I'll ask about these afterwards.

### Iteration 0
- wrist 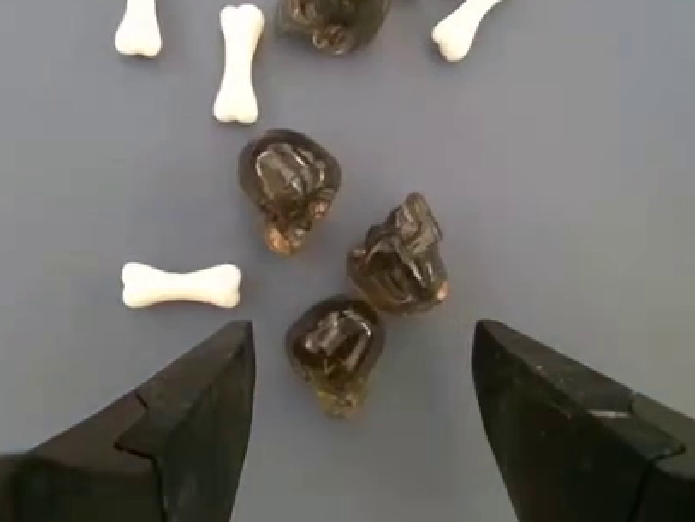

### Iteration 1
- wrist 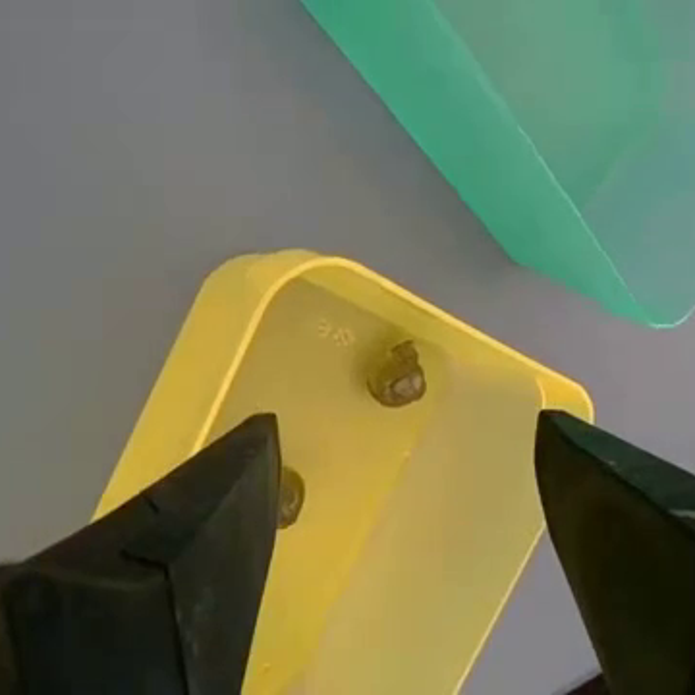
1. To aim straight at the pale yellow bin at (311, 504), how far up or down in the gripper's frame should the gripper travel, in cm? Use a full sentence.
Viewed through the wrist-mounted camera, the pale yellow bin at (311, 504) is displaced vertically from the gripper's boresight by 8.5cm down.
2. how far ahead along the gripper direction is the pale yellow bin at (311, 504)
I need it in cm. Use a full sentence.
The axial distance from the jaws to the pale yellow bin at (311, 504) is 10.9cm.
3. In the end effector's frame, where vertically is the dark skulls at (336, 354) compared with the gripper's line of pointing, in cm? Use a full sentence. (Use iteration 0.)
On the wrist cam picture, the dark skulls at (336, 354) are away from where the fingers aim, vertically, by 0.1cm down.
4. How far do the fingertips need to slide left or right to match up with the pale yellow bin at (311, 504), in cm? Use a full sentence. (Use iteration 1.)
The lateral move that lines the hand up with the pale yellow bin at (311, 504) is 2.4cm to the left.
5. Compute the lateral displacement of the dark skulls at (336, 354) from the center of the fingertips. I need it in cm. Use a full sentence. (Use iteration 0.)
The lateral offset of the dark skulls at (336, 354) from the gripper fingertips is 0.6cm to the left.
